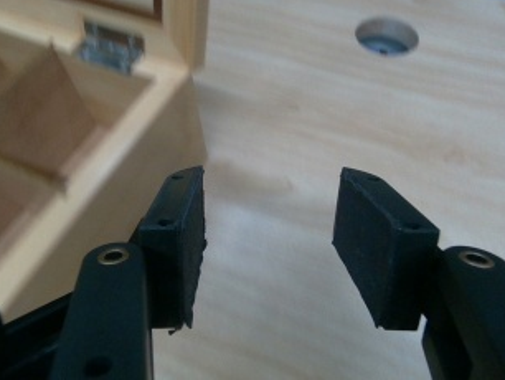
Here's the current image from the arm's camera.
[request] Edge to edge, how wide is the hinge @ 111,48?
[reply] 1.7 cm
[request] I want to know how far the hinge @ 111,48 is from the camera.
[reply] 18.0 cm
